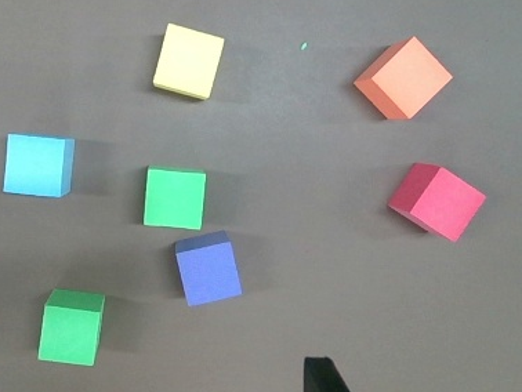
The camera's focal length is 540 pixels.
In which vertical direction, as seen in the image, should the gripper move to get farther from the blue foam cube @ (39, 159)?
down
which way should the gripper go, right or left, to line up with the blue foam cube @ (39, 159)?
left
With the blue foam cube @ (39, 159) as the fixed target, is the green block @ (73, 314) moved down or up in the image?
up
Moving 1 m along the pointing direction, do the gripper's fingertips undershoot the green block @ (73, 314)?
no
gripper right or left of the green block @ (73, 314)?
right
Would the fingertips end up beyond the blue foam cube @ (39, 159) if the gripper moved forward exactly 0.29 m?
no
